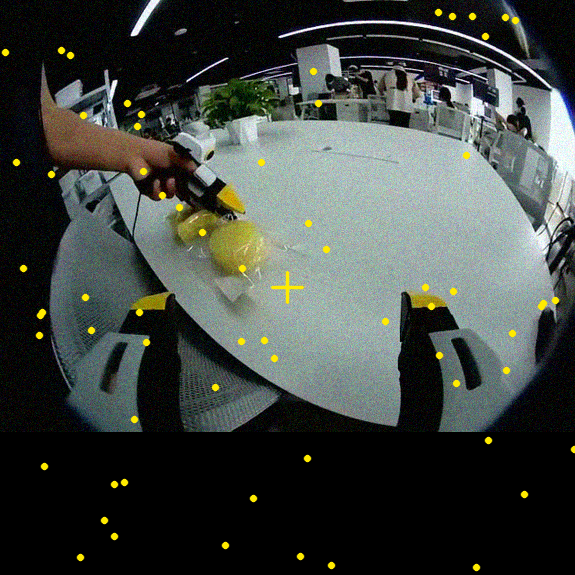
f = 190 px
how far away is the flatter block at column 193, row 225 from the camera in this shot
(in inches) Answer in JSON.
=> {"estimate_in": 12.5}
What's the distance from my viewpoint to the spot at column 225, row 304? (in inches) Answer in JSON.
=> {"estimate_in": 8.2}
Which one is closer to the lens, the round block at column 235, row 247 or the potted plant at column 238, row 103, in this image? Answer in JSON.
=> {"estimate": "round block"}
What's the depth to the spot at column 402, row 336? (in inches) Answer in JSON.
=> {"estimate_in": 2.8}
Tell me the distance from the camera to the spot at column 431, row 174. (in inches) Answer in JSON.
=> {"estimate_in": 15.5}
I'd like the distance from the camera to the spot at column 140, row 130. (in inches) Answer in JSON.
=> {"estimate_in": 164.5}
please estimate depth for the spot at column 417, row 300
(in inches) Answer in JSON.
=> {"estimate_in": 3.1}
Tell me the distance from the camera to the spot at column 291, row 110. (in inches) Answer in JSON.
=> {"estimate_in": 199.9}
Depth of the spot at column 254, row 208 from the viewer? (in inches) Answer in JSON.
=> {"estimate_in": 14.7}
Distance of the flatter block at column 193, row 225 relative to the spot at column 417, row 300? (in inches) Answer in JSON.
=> {"estimate_in": 13.5}
